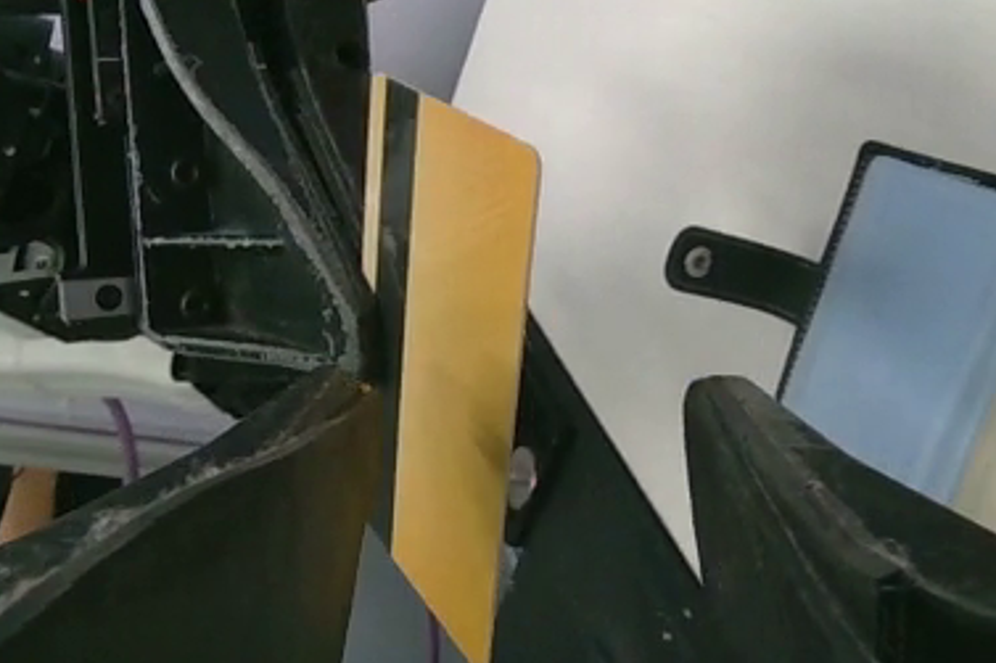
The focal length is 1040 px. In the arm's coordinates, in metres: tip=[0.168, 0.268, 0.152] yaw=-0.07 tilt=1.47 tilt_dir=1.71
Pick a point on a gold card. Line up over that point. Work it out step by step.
Gold card: at (453, 373)
Spot straight below the gripper: (528, 388)
Offset right in the image ≈ -0.013 m
Offset up in the image ≈ 0.005 m
Image right, in the arm's axes = (cos(yaw), sin(yaw)) = (cos(-0.07), sin(-0.07)) = (0.998, -0.070)
Image up, in the arm's axes = (-sin(yaw), cos(yaw)) = (0.070, 0.998)
Move = offset right · image right + offset up · image up = -0.013 · (0.998, -0.070) + 0.005 · (0.070, 0.998) = (-0.013, 0.006) m
Target = tip + move = (0.168, 0.268) + (-0.013, 0.006) = (0.155, 0.274) m
Distance to move = √((-0.013)² + 0.006²) = 0.014 m
Lined up already (within 0.02 m)? 0.014 < 0.02, so yes
